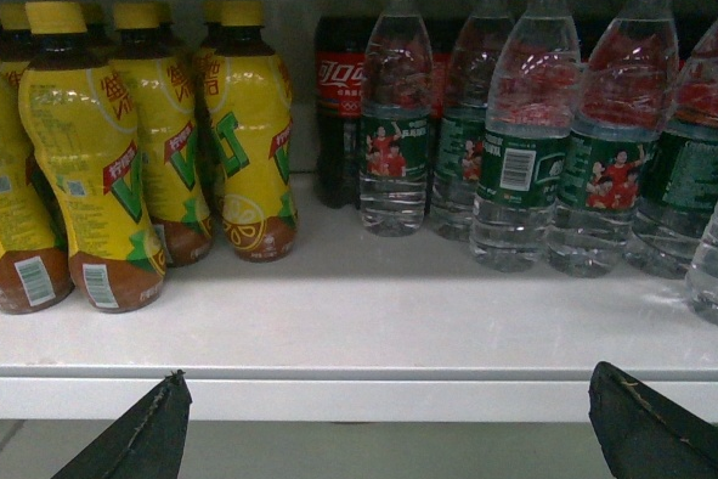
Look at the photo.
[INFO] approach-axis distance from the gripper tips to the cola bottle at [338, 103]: 420 mm
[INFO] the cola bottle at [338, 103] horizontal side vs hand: left
